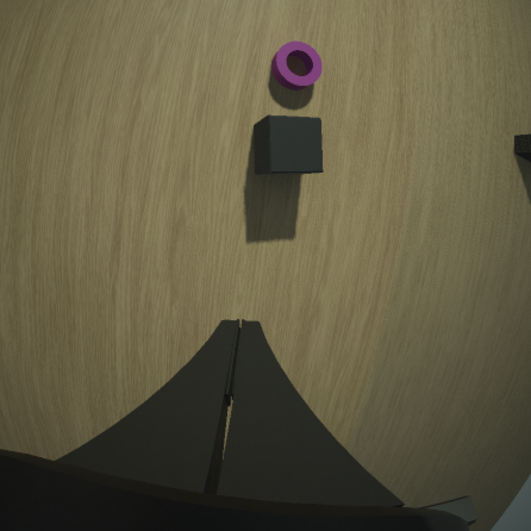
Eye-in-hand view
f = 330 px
Aligning the claw with the roll of tape at (305, 57) in the gripper's own frame takes 0.040m right and 0.093m up.
Aligning the claw with the block at (288, 145) in the gripper's own frame takes 0.020m right and 0.004m up.
Compared with the jaws, point (135, 286) is off to the left.
